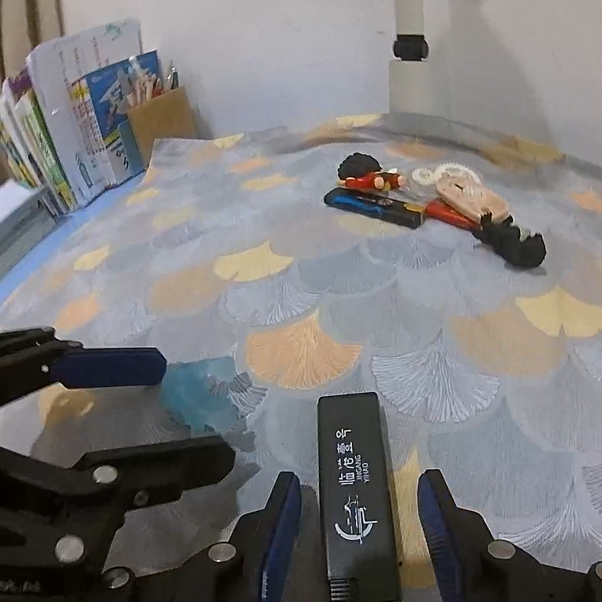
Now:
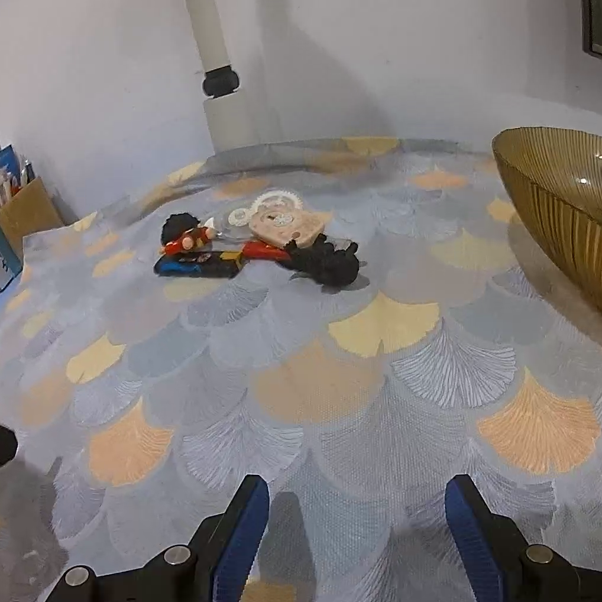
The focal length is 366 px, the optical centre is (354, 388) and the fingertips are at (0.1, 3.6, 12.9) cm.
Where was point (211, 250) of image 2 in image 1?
[392, 198]
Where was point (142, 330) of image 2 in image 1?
[314, 249]
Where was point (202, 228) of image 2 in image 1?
[392, 174]
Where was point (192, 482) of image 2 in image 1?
[383, 401]
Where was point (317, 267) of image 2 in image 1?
[505, 244]
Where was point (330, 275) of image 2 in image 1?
[520, 255]
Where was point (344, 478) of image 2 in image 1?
[534, 429]
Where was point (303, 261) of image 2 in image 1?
[491, 235]
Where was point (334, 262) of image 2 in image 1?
[529, 246]
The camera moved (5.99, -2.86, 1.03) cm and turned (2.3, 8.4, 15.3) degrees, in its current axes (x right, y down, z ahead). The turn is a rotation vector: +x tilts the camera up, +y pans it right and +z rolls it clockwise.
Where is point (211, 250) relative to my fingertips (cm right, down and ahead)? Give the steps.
In image 1: (392, 198)
Lens distortion: too large to triangulate
Depth ≈ 23.6 cm
Right of the camera ≈ -10.3 cm
Down from the camera ≈ -9.9 cm
From the fingertips = (right, down, depth) - fingertips = (-10.3, -9.9, 23.6) - (0.1, 3.6, 12.9) = (-10.4, -13.5, 10.7) cm
Between the fingers? no
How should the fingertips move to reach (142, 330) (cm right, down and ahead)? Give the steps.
In image 1: (314, 249)
Lens distortion: too large to triangulate
Depth ≈ 20.8 cm
Right of the camera ≈ -13.8 cm
Down from the camera ≈ -3.8 cm
From the fingertips = (right, down, depth) - fingertips = (-13.8, -3.8, 20.8) - (0.1, 3.6, 12.9) = (-13.9, -7.4, 7.9) cm
Between the fingers? no
